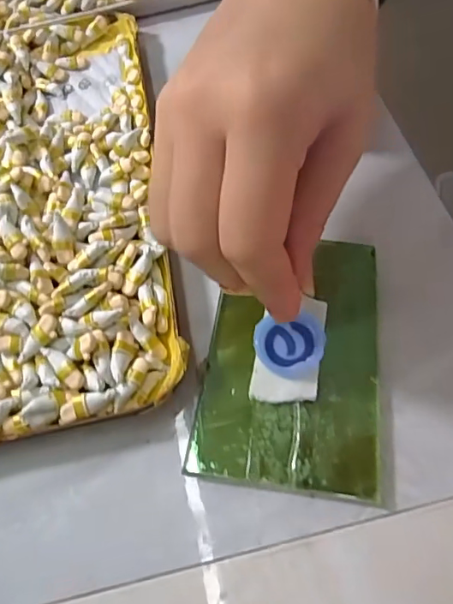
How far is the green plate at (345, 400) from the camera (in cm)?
19.8
